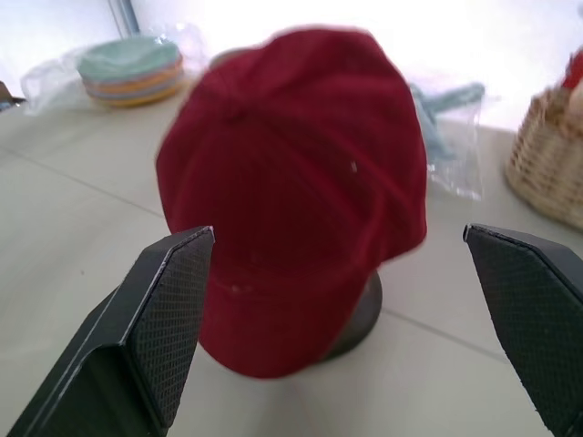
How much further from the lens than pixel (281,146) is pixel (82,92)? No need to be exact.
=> 502 millimeters
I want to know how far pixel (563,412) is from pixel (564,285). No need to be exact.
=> 23 millimeters
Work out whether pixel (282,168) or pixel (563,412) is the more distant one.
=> Pixel (282,168)
